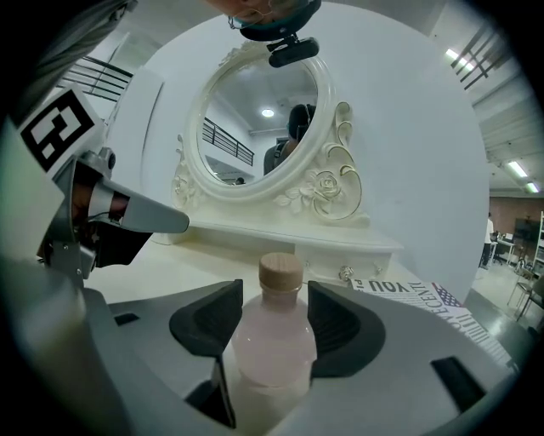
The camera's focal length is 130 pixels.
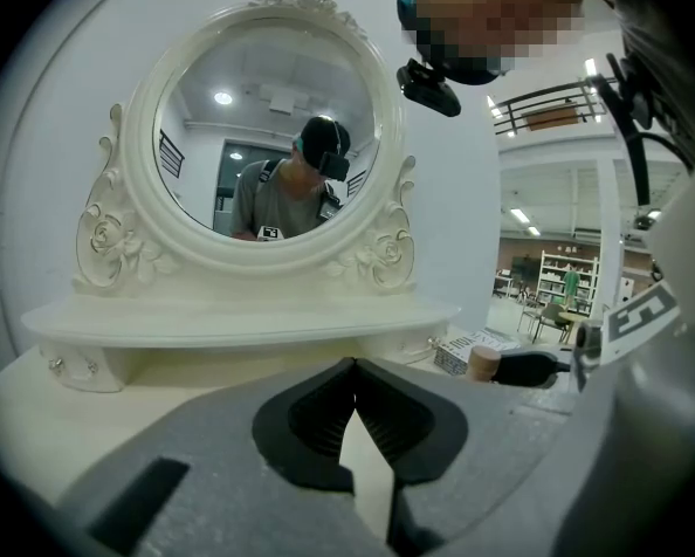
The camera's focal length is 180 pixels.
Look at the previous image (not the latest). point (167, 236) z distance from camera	33 cm
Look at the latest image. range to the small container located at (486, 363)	14 cm
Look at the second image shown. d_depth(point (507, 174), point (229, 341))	202 cm
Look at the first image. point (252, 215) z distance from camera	35 cm
